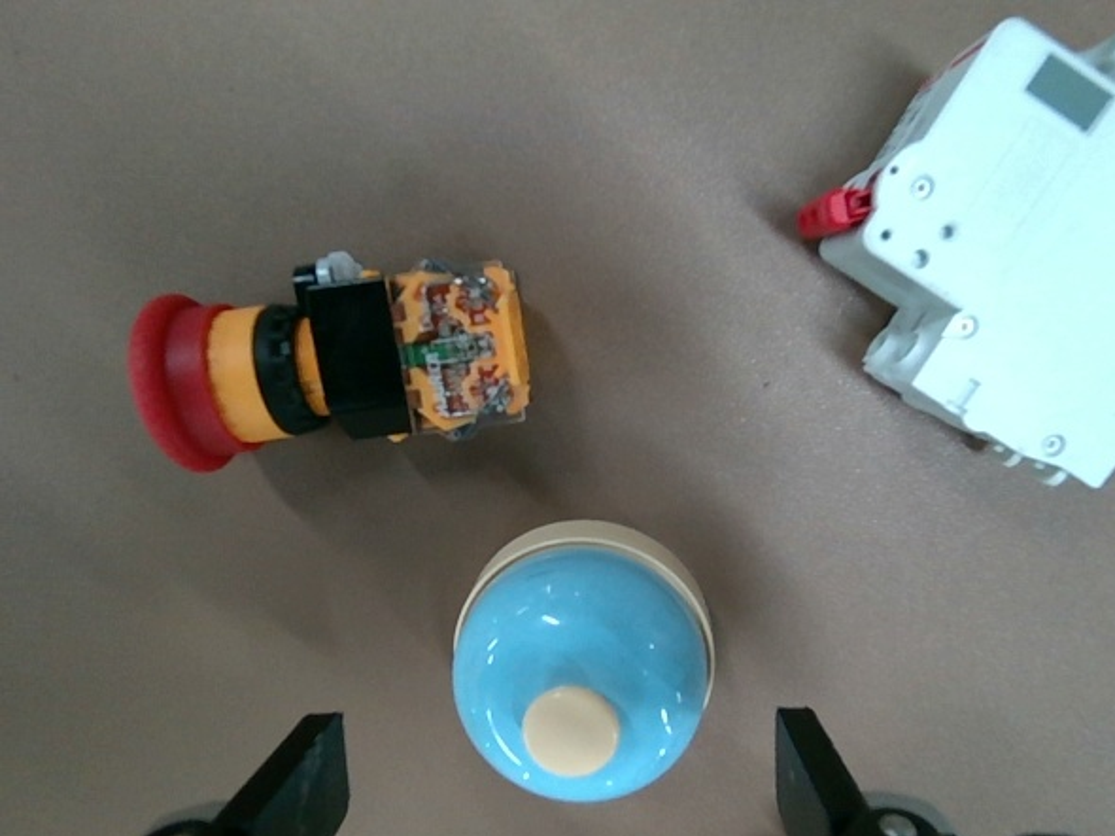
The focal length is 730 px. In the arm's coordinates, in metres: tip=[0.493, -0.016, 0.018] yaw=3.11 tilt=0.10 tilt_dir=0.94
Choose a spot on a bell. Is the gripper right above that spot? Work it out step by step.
Bell: pixel (583, 662)
Going straight down, the gripper lands at: (560, 723)
Gap right in the image ≈ 0.006 m
Gap up in the image ≈ 0.020 m
Image right, in the arm's axes = (cos(yaw), sin(yaw)) = (cos(3.11), sin(3.11)) = (-1.000, 0.032)
Image up, in the arm's axes = (-sin(yaw), cos(yaw)) = (-0.032, -1.000)
Move = gap right · image right + gap up · image up = 0.006 · (-1.000, 0.032) + 0.020 · (-0.032, -1.000) = (-0.007, -0.020) m
Goal = tip + move = (0.493, -0.016) + (-0.007, -0.020) = (0.486, -0.036) m
Distance to move = √((-0.007)² + (-0.020)²) = 0.021 m
Lined up (within 0.02 m)? 0.021 ≥ 0.02, so no
